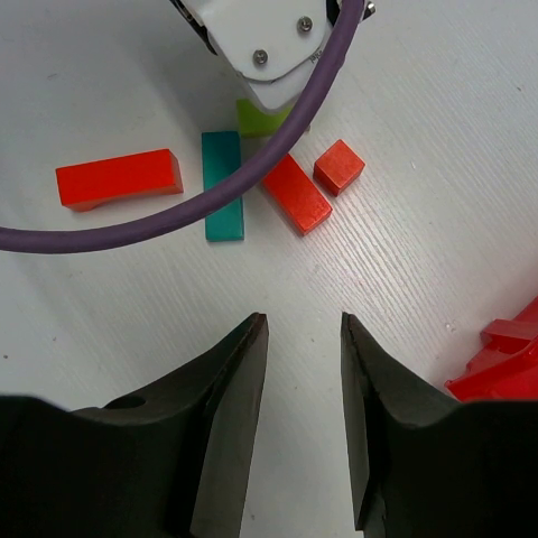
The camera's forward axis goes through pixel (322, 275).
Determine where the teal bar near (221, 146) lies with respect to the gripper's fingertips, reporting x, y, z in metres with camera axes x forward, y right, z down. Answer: (0.154, -0.064, -0.106)
